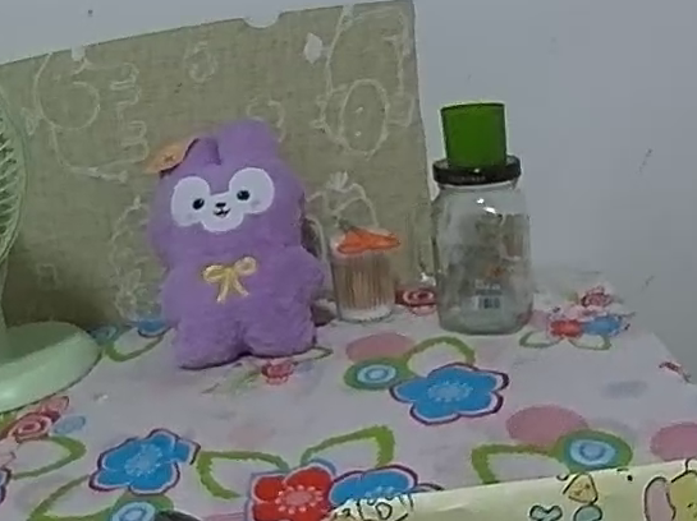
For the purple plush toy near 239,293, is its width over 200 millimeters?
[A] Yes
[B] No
[B] No
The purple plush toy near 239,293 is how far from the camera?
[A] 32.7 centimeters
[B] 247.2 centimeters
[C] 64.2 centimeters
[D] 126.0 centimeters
[C] 64.2 centimeters
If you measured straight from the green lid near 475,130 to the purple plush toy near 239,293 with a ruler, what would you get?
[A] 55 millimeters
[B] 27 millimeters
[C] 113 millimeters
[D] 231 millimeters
[D] 231 millimeters
